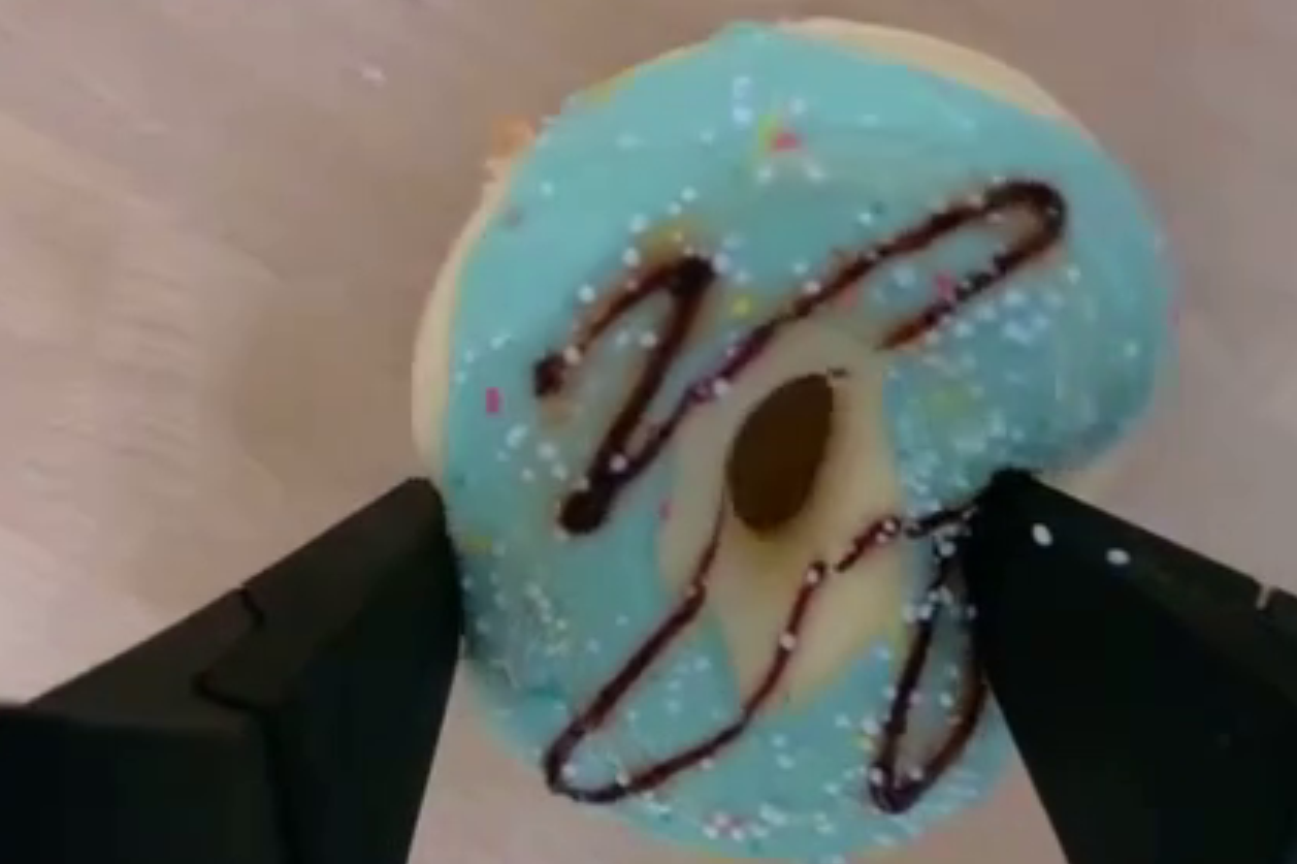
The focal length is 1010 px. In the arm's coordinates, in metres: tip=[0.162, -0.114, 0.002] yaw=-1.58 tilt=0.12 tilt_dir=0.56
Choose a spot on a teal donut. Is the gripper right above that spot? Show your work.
Teal donut: pixel (797, 416)
Going straight down, the gripper lands at: (714, 503)
Error right in the picture ~ 0.008 m
Error up in the picture ~ 0.014 m
Picture right, in the arm's axes = (cos(yaw), sin(yaw)) = (cos(-1.58), sin(-1.58)) = (-0.009, -1.000)
Picture up, in the arm's axes = (-sin(yaw), cos(yaw)) = (1.000, -0.009)
Move = error right * picture right + error up * picture up = 0.008 * (-0.009, -1.000) + 0.014 * (1.000, -0.009) = (0.014, -0.008) m
Target = tip + move = (0.162, -0.114) + (0.014, -0.008) = (0.176, -0.122) m
Distance to move = sqrt(0.014**2 + (-0.008)**2) = 0.016 m
Lined up (within 0.02 m)? 0.016 < 0.02, so yes
